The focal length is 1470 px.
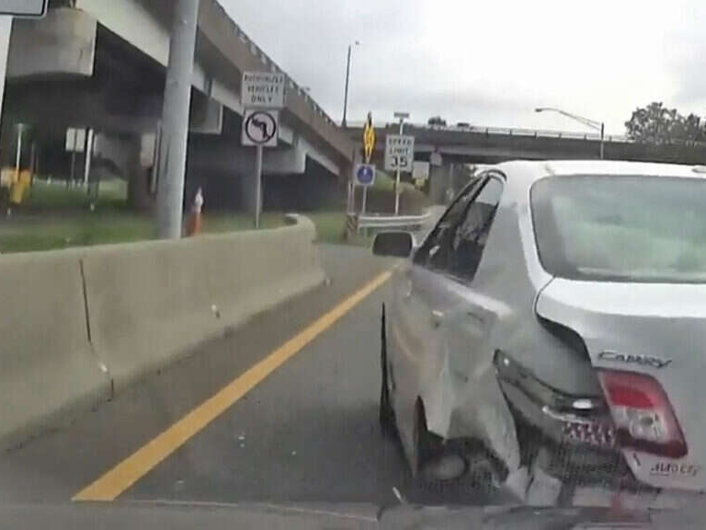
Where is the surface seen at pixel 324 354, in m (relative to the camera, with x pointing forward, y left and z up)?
(12.39, 0.24, -0.76)

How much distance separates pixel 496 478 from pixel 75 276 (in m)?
4.98

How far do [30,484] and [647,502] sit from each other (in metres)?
3.58

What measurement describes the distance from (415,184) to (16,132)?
20098 millimetres

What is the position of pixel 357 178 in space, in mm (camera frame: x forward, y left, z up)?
(40313, -114, 2360)

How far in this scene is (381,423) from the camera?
27.7ft

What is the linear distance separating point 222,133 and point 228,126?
274 centimetres

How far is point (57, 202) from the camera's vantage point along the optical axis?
5821 centimetres

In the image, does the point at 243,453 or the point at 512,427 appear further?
the point at 243,453

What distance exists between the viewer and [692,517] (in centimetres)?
387

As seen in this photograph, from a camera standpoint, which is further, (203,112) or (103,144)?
(103,144)

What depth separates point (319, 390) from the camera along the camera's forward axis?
10205mm

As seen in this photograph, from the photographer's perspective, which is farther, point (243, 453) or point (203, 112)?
point (203, 112)

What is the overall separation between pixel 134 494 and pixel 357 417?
266cm

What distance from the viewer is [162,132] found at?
18517 mm

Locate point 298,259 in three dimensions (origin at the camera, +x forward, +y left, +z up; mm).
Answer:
(20162, 751, 82)

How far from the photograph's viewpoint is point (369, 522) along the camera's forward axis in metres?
3.79

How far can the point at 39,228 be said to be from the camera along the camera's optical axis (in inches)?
1329

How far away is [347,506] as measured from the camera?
4207mm

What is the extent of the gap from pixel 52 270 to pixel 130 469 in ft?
5.84

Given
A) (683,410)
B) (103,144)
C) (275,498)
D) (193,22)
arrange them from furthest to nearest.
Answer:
1. (103,144)
2. (193,22)
3. (275,498)
4. (683,410)

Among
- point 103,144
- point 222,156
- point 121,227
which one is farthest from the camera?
point 103,144

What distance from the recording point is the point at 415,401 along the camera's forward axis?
240 inches
